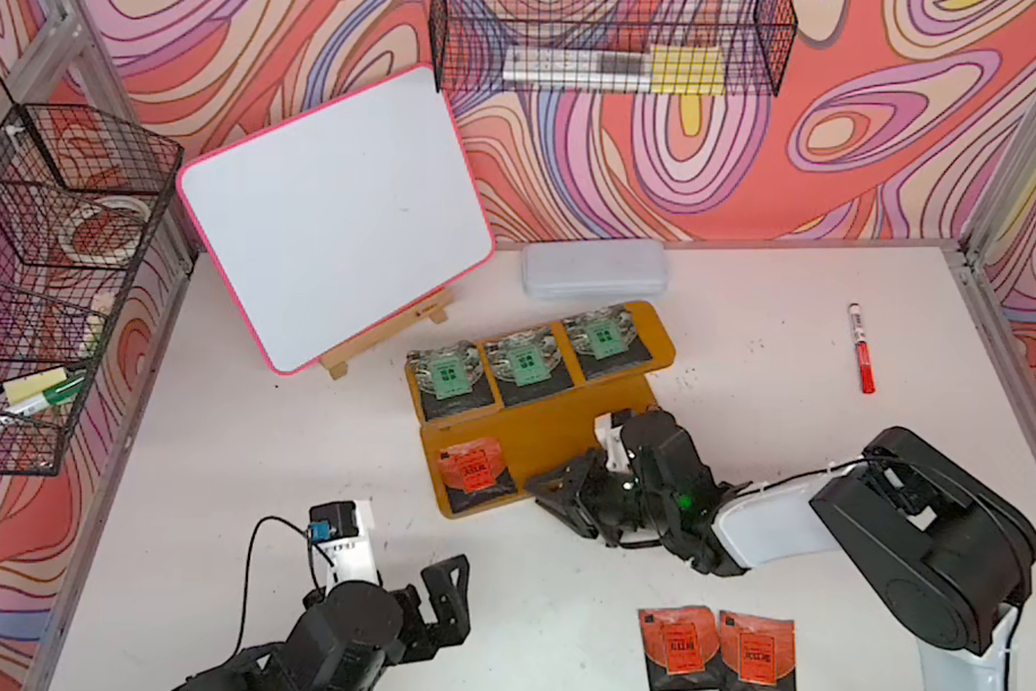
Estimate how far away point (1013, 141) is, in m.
1.14
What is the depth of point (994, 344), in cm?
113.8
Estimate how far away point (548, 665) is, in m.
0.85
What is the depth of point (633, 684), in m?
0.84
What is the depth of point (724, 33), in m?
1.02
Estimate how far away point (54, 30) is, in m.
0.93
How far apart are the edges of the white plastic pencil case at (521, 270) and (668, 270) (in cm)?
21.1
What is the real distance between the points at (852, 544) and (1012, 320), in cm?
80.6
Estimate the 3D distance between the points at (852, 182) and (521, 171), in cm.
47.1
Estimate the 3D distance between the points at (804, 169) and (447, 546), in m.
0.70
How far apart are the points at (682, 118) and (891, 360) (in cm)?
42.4
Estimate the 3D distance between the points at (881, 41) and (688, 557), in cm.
68.3
